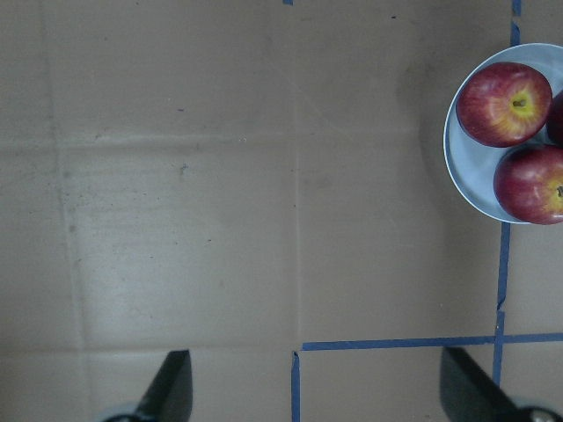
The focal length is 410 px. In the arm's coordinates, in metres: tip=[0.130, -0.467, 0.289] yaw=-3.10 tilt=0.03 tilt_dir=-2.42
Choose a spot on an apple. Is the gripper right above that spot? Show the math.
Apple: pixel (505, 100)
Spot straight below the gripper: (290, 241)
Gap right in the image ≈ 0.195 m
Gap up in the image ≈ 0.136 m
Image right, in the arm's axes = (cos(yaw), sin(yaw)) = (cos(-3.10), sin(-3.10)) = (-0.999, -0.042)
Image up, in the arm's axes = (-sin(yaw), cos(yaw)) = (0.042, -0.999)
Move = gap right × image right + gap up × image up = 0.195 × (-0.999, -0.042) + 0.136 × (0.042, -0.999) = (-0.189, -0.144) m
Goal = tip + move = (0.130, -0.467) + (-0.189, -0.144) = (-0.059, -0.611) m
Distance to move = √((-0.189)² + (-0.144)²) = 0.238 m
Lined up (within 0.02 m)? 0.238 ≥ 0.02, so no
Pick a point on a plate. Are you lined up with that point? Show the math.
Plate: pixel (471, 162)
Spot straight below the gripper: (290, 241)
Gap right in the image ≈ 0.199 m
Gap up in the image ≈ 0.084 m
Image right, in the arm's axes = (cos(yaw), sin(yaw)) = (cos(-3.10), sin(-3.10)) = (-0.999, -0.042)
Image up, in the arm's axes = (-sin(yaw), cos(yaw)) = (0.042, -0.999)
Move = gap right × image right + gap up × image up = 0.199 × (-0.999, -0.042) + 0.084 × (0.042, -0.999) = (-0.195, -0.092) m
Goal = tip + move = (0.130, -0.467) + (-0.195, -0.092) = (-0.065, -0.559) m
Distance to move = √((-0.195)² + (-0.092)²) = 0.216 m
Lined up (within 0.02 m)? 0.216 ≥ 0.02, so no
